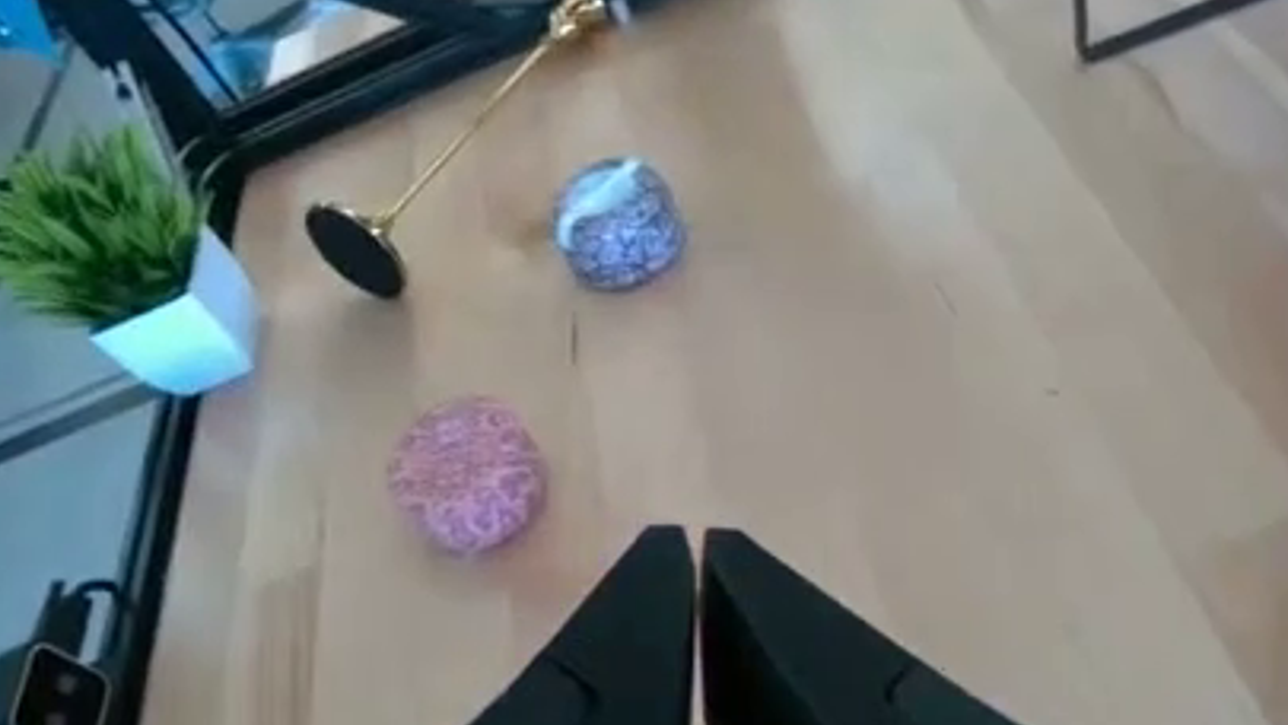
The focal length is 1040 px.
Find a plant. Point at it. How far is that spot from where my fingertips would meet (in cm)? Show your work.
Where the fingertips would meet: pixel (706, 574), depth ≈ 10.9 cm
Plant: pixel (90, 227), depth ≈ 51.2 cm
Forward = object depth - fingertip depth = 51.2 - 10.9 = 40.3 cm
Right of the fingertips ≈ -26.7 cm
Down from the fingertips ≈ -10.3 cm
Distance = √(forward² + right² + down²) = √(40.3² + (-26.7)² + (-10.3)²) = 49.4 cm
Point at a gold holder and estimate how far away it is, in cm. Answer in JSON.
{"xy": [351, 240], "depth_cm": 55.3}
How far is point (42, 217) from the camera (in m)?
0.504
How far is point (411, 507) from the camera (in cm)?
42.4
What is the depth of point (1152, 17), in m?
0.489
